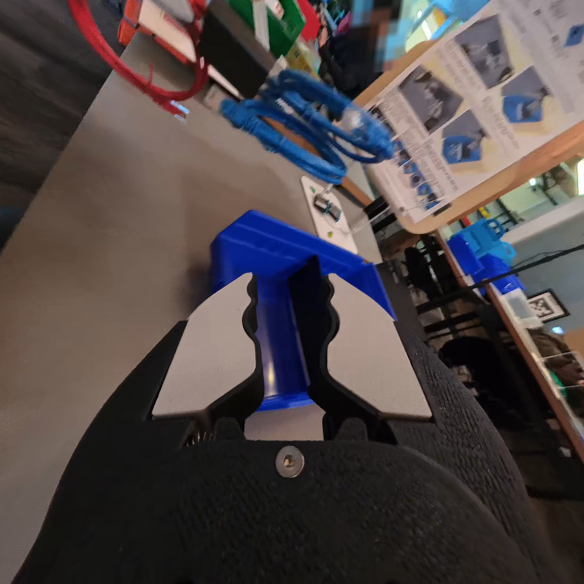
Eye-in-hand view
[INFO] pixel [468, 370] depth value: 1.655 metres
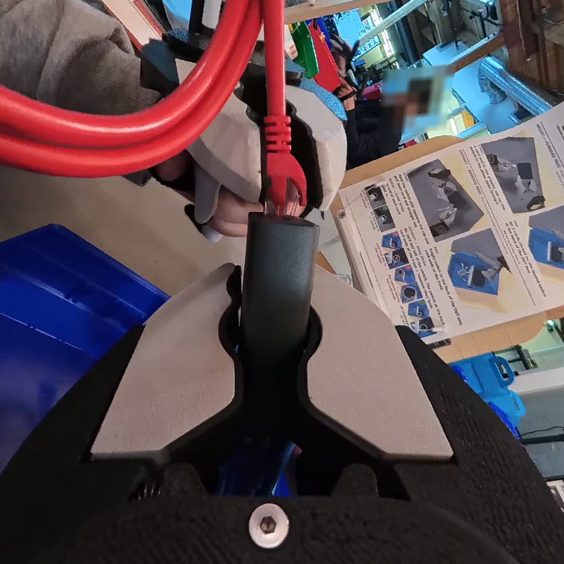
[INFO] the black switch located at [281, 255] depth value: 0.084 metres
